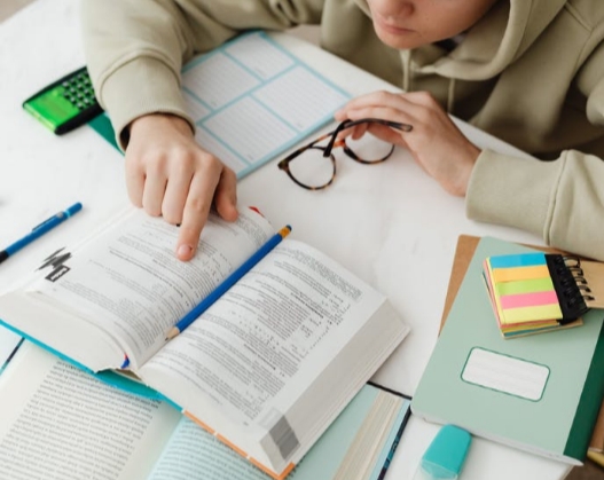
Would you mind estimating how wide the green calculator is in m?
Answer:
Roughly 0.07 m.
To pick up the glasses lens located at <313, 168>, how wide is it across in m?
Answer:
Roughly 0.05 m.
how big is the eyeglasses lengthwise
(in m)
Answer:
Roughly 0.14 m.
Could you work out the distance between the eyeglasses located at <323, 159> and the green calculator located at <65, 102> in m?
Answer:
Roughly 0.29 m.
